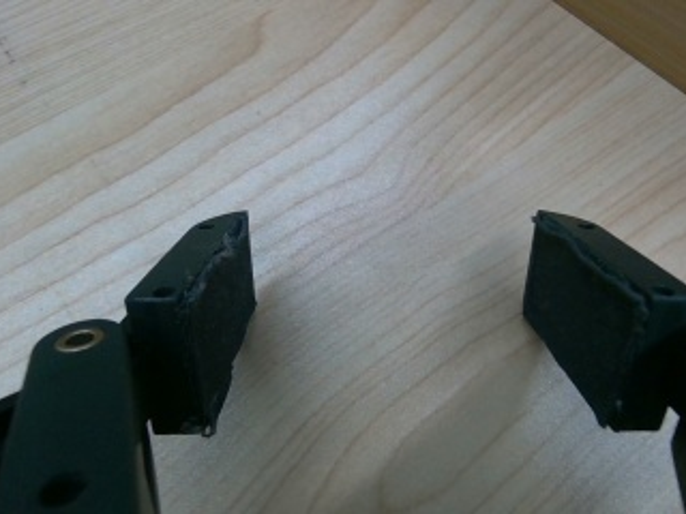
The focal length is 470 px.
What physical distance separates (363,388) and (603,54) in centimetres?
11.9

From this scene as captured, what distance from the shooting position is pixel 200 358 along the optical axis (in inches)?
2.69

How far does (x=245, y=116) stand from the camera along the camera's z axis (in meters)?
0.128

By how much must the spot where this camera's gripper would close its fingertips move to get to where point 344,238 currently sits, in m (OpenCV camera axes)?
(-0.008, 0.000, 0.004)

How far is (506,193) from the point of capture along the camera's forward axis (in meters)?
0.115

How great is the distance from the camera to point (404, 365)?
99 mm

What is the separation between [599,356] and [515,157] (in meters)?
0.064

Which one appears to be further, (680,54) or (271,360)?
(680,54)

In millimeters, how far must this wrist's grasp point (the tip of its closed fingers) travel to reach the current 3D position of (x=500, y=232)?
30

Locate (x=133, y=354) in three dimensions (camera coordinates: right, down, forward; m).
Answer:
(-0.029, 0.014, 0.065)

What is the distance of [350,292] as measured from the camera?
106 millimetres

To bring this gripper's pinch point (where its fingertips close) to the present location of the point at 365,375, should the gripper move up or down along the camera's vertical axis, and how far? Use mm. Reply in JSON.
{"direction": "down", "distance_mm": 30}

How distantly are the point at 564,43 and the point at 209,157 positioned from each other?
0.357ft

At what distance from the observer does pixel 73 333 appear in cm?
6.5

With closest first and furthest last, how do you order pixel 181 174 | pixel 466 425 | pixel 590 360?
pixel 590 360 → pixel 466 425 → pixel 181 174

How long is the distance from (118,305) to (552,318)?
3.60 inches

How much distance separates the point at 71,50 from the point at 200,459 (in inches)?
4.86

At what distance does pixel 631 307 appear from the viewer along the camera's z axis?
6.3cm

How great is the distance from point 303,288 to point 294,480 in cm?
4.0

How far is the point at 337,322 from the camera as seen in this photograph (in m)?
0.103

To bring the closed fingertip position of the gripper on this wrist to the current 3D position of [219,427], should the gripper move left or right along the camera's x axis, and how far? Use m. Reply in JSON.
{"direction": "left", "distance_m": 0.034}

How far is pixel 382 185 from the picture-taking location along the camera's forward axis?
117 millimetres

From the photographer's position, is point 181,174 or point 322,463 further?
point 181,174

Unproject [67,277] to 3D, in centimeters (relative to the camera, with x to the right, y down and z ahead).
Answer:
(-6.4, 0.5, 11.0)

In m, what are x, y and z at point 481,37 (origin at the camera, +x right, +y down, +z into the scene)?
(0.042, -0.066, 0.137)

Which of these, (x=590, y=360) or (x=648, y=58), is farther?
(x=648, y=58)

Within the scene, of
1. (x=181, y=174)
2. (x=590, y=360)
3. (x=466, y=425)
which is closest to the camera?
(x=590, y=360)
